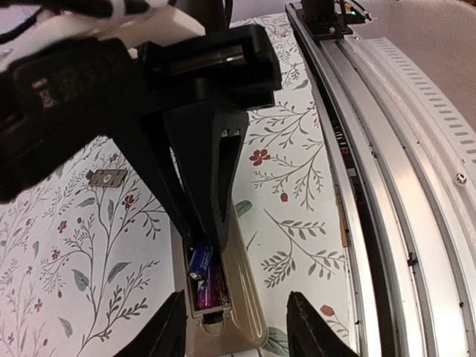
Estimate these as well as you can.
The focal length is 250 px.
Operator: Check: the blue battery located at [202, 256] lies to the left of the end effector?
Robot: Yes
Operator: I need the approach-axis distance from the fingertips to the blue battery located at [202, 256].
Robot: Around 34 millimetres forward.
